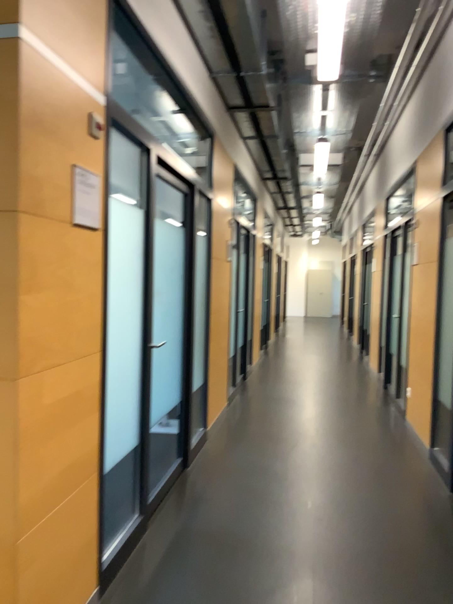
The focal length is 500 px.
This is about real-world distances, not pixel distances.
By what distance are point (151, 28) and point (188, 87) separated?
0.73m

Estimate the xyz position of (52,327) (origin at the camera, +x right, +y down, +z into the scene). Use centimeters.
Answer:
(-59, 9, 168)

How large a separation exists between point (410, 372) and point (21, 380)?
3.76m

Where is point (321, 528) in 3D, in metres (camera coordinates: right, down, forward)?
(0.52, 1.28, 2.81)

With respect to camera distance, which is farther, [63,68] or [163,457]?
[163,457]

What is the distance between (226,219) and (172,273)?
5.63ft

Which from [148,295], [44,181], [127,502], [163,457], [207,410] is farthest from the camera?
[207,410]

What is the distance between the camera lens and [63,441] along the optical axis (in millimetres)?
1794

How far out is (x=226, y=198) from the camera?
16.2 ft

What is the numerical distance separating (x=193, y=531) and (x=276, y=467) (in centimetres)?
110

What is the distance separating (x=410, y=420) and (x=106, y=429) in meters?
3.23

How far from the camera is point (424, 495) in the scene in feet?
10.7

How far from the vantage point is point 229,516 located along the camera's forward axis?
116 inches

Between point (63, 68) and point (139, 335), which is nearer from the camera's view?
point (63, 68)

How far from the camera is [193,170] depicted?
4.03 m

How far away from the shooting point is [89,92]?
190cm

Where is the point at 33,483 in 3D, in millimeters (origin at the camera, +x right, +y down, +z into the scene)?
(-625, 589, 1608)

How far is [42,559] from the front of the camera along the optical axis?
1680 mm

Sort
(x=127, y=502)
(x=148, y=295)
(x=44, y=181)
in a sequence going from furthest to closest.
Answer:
(x=127, y=502), (x=148, y=295), (x=44, y=181)

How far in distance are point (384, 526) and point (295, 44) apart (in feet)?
11.2

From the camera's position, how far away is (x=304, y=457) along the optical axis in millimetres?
3902

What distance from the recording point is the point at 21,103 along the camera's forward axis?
149 centimetres

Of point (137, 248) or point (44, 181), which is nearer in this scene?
point (44, 181)
